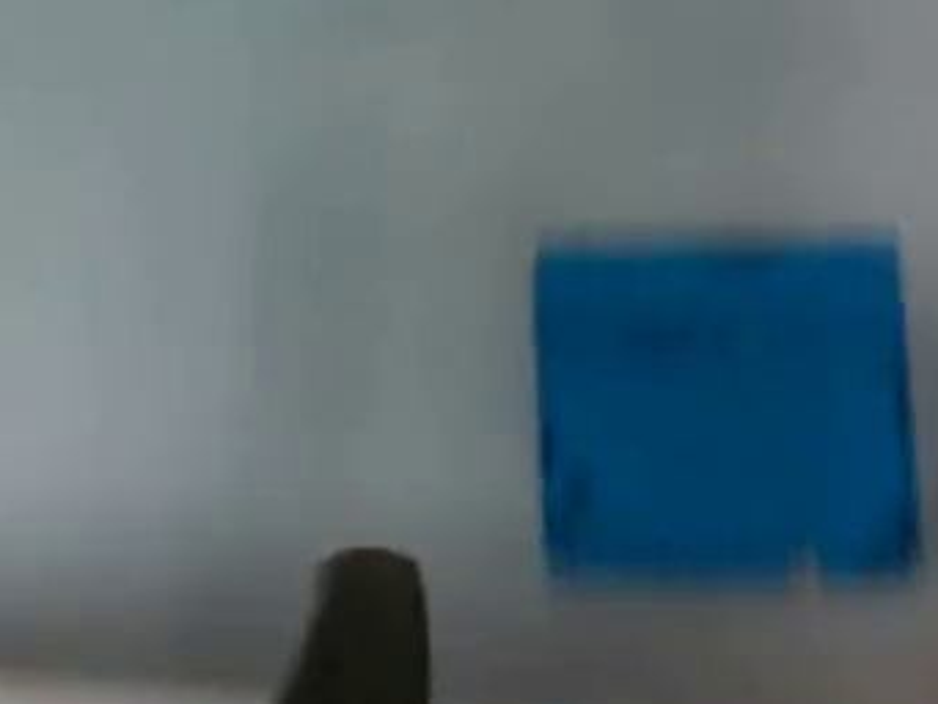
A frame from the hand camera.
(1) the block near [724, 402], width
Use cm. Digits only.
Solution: 4.9
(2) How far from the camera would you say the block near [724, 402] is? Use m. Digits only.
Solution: 0.228
